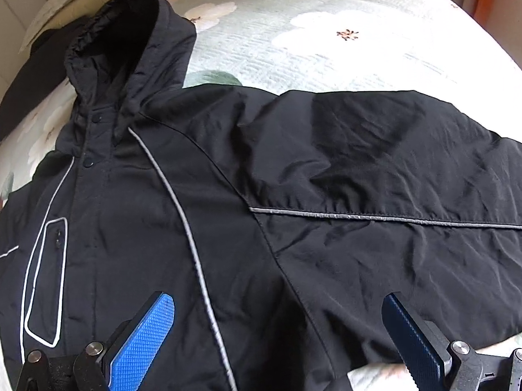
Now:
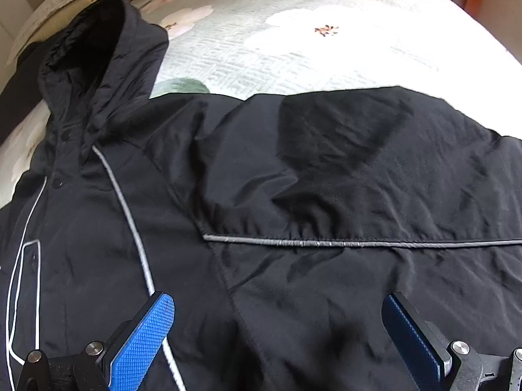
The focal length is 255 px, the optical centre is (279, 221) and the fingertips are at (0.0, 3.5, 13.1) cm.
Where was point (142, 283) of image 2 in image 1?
[186, 251]
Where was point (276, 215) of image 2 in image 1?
[314, 192]
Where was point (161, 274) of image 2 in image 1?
[206, 242]
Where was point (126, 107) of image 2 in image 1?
[163, 94]
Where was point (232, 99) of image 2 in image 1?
[267, 93]
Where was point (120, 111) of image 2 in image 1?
[157, 97]
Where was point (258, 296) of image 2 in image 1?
[300, 258]
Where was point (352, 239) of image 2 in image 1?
[376, 214]
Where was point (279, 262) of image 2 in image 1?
[316, 231]
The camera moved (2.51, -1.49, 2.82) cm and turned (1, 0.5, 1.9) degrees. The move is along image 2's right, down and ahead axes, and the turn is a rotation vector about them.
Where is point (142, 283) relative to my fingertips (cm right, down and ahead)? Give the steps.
Same point in image 1: (186, 251)
Lens distortion: too large to triangulate
Depth by eye ≈ 16.1 cm
Right of the camera ≈ -10.0 cm
Down from the camera ≈ 4.5 cm
From the fingertips = (right, down, depth) - fingertips = (-10.0, 4.5, 16.1) - (0.0, 3.5, 13.1) = (-10.0, 1.0, 3.0) cm
Between the fingers? no
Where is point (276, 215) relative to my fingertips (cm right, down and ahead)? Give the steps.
Same point in image 1: (314, 192)
Lens distortion: small
With the camera's turn undone = (314, 192) rotated by (-1, -0.5, -1.9) degrees = (311, 195)
Disparity in x = 311 - 276 = 35 px
Pixels from centre = 311 - 279 = 32 px
Depth = (focal length × move right - pixels from centre × move ahead) / disparity = (255 × 2.51 - 32 × 2.82) / 35 = (640.05 - 90.24) / 35 = 549.81 / 35 = 15.7 cm
Right of the camera = (x - centre x) × depth / focal length = (276 - 279) × 15.7 / 255 = -0.2 cm
Down from the camera = (y - centre y) × depth / focal length = (215 - 221) × 15.7 / 255 = -0.4 cm
From the fingertips = (right, down, depth) - fingertips = (-0.2, -0.4, 15.7) - (0.0, 3.5, 13.1) = (-0.2, -3.9, 2.6) cm
Between the fingers? no
